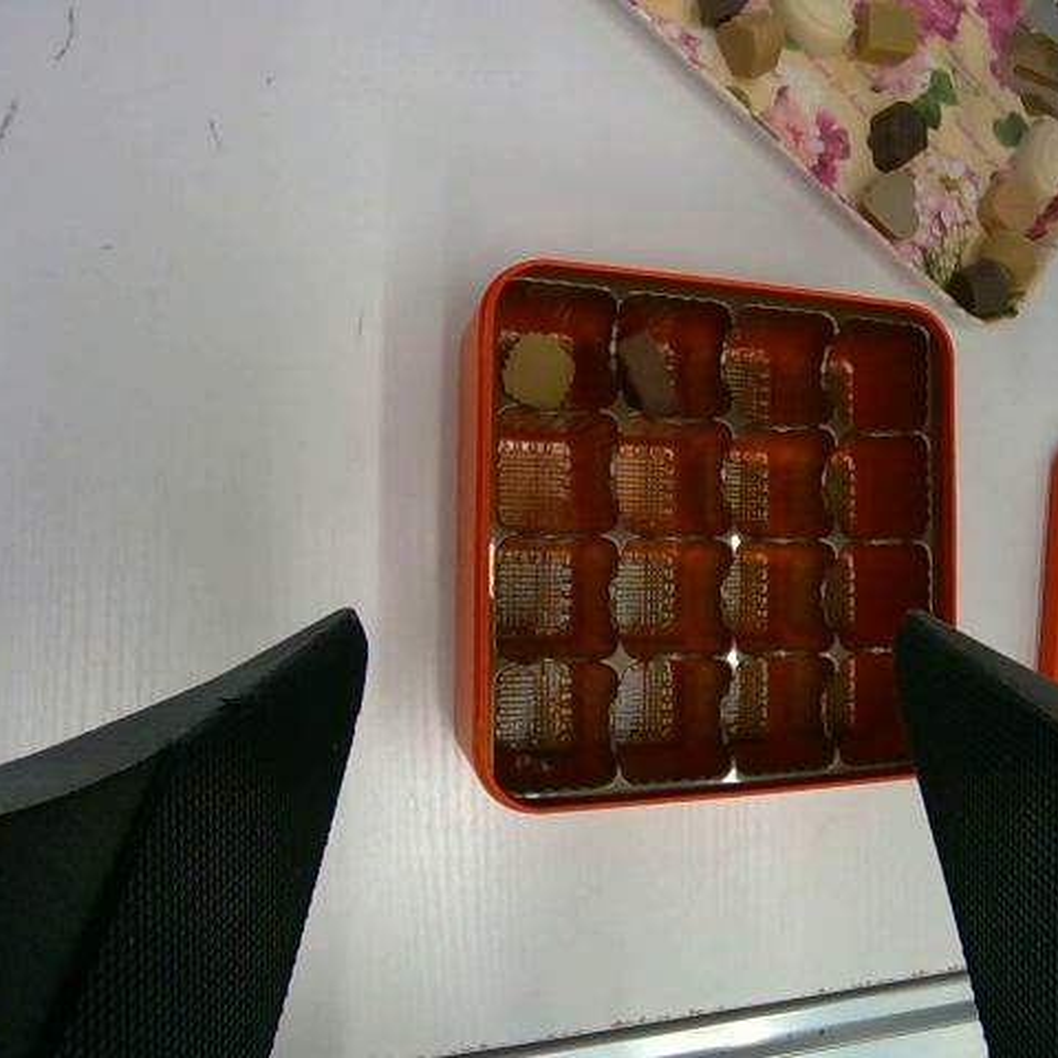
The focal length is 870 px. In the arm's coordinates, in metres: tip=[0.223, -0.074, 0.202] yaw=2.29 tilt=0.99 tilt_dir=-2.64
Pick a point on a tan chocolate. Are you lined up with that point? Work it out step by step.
Tan chocolate: pixel (889, 34)
Spot straight below the gripper: (498, 621)
Offset right in the image ≈ 0.169 m
Offset up in the image ≈ 0.249 m
Image right, in the arm's axes = (cos(yaw), sin(yaw)) = (cos(2.29), sin(2.29)) = (-0.659, 0.752)
Image up, in the arm's axes = (-sin(yaw), cos(yaw)) = (-0.752, -0.659)
Move = offset right · image right + offset up · image up = 0.169 · (-0.659, 0.752) + 0.249 · (-0.752, -0.659) = (-0.299, -0.037) m
New position = tip + move = (0.223, -0.074) + (-0.299, -0.037) = (-0.076, -0.111) m
Distance to move = √((-0.299)² + (-0.037)²) = 0.301 m
Lined up (within 0.02 m)? 0.301 ≥ 0.02, so no
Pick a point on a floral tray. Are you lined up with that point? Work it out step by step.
Floral tray: pixel (814, 104)
Spot straight below the gripper: (498, 621)
Offset right in the image ≈ 0.142 m
Offset up in the image ≈ 0.223 m
Image right, in the arm's axes = (cos(yaw), sin(yaw)) = (cos(2.29), sin(2.29)) = (-0.659, 0.752)
Image up, in the arm's axes = (-sin(yaw), cos(yaw)) = (-0.752, -0.659)
Move = offset right · image right + offset up · image up = 0.142 · (-0.659, 0.752) + 0.223 · (-0.752, -0.659) = (-0.261, -0.040) m
New position = tip + move = (0.223, -0.074) + (-0.261, -0.040) = (-0.038, -0.114) m
Distance to move = √((-0.261)² + (-0.040)²) = 0.264 m
Lined up (within 0.02 m)? 0.264 ≥ 0.02, so no
